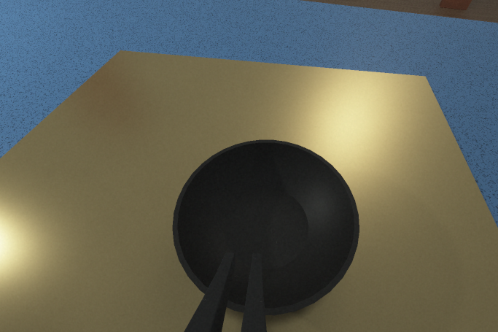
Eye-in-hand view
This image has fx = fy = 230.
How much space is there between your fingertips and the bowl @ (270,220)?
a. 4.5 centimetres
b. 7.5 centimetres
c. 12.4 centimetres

b

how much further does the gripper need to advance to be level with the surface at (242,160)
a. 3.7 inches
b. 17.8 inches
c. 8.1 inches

a

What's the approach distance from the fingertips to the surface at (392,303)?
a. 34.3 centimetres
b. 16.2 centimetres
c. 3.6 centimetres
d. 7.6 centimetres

c

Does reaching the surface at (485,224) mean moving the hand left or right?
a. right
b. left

a

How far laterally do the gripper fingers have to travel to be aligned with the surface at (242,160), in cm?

left 1.2 centimetres

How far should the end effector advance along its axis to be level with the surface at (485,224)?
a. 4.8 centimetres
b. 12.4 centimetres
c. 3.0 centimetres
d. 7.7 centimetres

d

